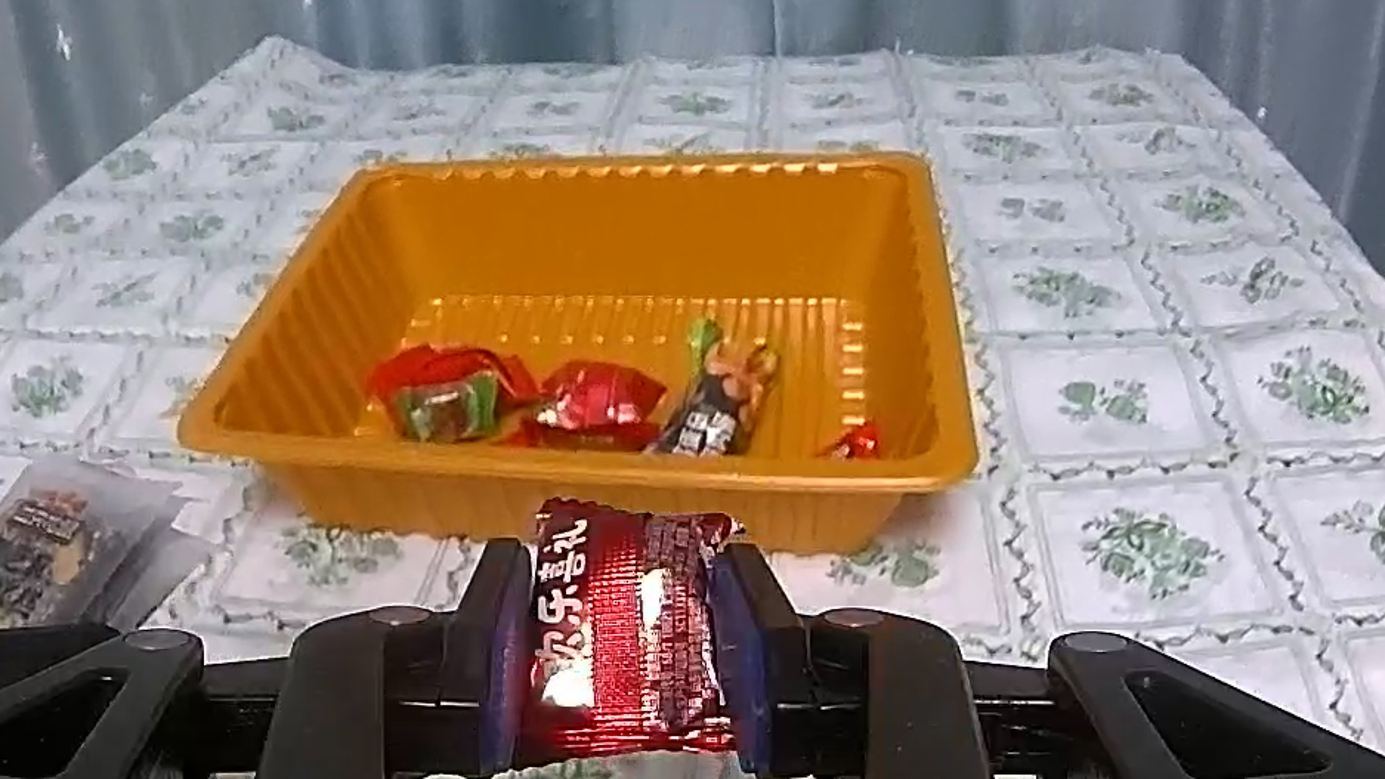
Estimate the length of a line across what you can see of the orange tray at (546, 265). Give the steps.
Real size ≈ 27.4 cm
Edge pixels: (222, 361), (961, 351)
Apparent size = √((961 − 222)² + (361 − 351)²) = 739 px
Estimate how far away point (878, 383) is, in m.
0.440
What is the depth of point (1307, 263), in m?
0.494
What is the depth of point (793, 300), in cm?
51.3
